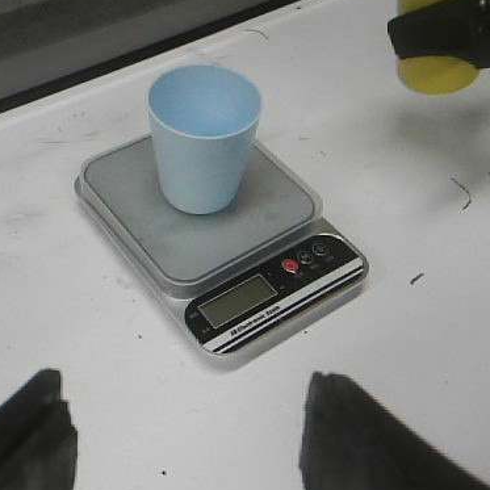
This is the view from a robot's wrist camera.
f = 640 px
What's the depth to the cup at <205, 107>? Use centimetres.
45.4 cm
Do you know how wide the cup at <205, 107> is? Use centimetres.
6.5 cm
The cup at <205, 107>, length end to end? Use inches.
4.0 in
